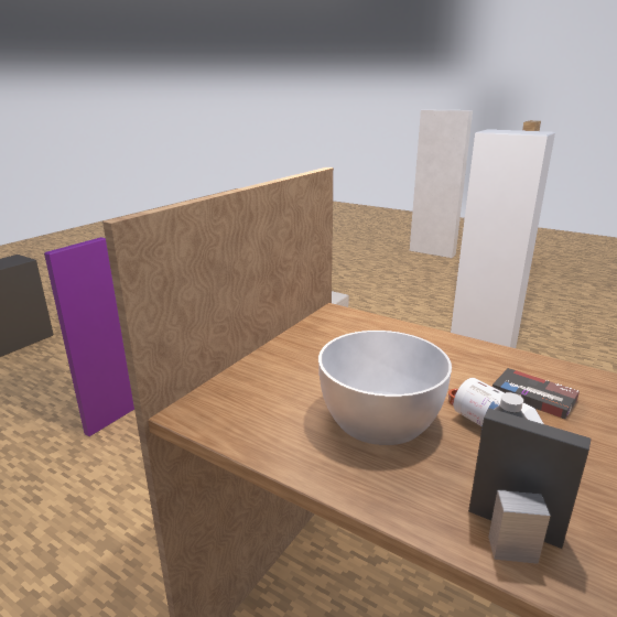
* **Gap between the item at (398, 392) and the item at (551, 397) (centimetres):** 13.8
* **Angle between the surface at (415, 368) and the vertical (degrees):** 13
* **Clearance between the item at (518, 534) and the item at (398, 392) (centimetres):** 17.9
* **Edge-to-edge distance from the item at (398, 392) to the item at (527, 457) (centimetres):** 11.9
